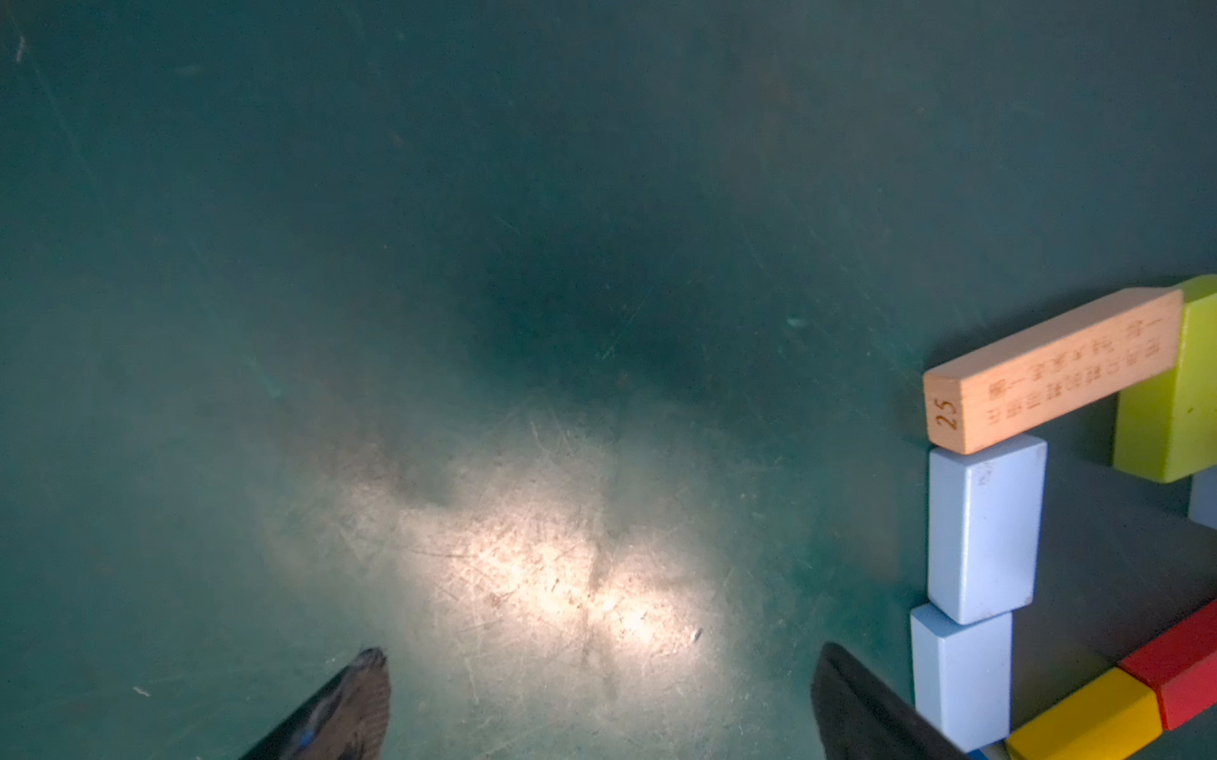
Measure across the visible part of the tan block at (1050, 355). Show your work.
Real size ≈ 2.8 cm
Opposite edges: (1037, 324), (1074, 410)
Size in pixels = √((1074 − 1037)² + (410 − 324)²) = 94 px
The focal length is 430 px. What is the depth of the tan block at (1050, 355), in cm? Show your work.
Depth = focal length × real size / size in pixels = 430 × 2.8 / 94 = 12.8 cm
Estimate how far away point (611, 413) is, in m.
0.126
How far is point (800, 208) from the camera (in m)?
0.118
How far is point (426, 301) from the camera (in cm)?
11.2
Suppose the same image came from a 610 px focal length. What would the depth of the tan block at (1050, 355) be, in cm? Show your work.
Depth = focal length × real size / size in pixels = 610 × 2.8 / 94 = 18.2 cm
